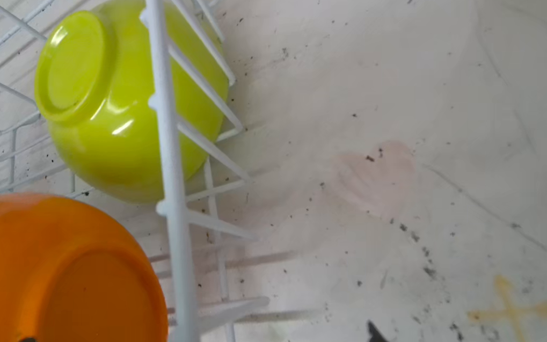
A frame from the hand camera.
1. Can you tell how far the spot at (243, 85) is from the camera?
0.215 m
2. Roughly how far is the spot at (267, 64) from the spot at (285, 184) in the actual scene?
0.067 m
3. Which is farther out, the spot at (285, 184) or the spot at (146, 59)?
The spot at (285, 184)
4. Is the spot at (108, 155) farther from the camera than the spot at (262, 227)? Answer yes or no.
No
